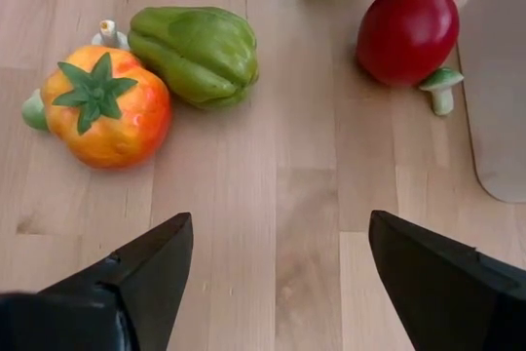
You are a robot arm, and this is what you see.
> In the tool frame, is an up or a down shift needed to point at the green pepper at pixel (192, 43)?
Up
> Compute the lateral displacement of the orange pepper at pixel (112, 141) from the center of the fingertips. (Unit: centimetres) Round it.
Left by 9 centimetres
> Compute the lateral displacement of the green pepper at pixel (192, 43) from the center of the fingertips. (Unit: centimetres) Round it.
Left by 5 centimetres
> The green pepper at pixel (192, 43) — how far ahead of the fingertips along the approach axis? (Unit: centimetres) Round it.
13 centimetres
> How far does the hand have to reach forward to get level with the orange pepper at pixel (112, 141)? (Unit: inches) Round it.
4 inches
